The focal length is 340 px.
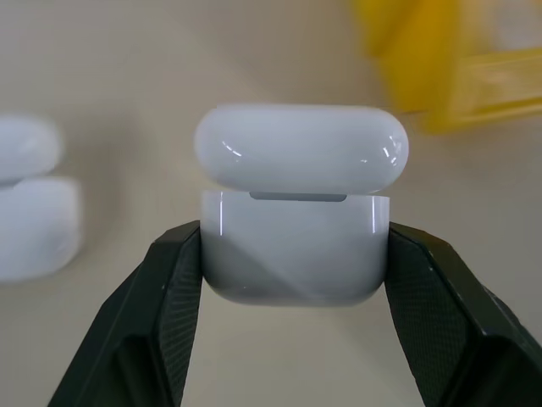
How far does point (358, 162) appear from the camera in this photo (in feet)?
0.26

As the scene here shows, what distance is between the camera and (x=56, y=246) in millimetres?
146

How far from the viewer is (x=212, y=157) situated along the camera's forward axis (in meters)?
0.08

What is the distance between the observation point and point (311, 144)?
3.11 inches

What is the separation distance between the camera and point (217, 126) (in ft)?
0.27

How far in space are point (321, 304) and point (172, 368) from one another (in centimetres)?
3.8

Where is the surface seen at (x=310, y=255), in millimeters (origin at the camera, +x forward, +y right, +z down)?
(82, 10, 12)

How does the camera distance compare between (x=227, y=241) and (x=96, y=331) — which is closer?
(x=96, y=331)

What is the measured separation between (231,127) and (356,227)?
0.04 m

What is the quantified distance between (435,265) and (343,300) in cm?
2.5

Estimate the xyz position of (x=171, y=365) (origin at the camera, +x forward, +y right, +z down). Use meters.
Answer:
(0.065, -0.019, 0.031)

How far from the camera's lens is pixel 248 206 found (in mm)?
84

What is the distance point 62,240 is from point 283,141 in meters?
0.12

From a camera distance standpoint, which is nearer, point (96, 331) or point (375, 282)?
point (96, 331)

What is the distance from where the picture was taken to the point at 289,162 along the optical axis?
79 mm

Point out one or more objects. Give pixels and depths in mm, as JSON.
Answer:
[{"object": "white case", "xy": [296, 204], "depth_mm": 84}]

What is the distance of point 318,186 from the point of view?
0.08 m
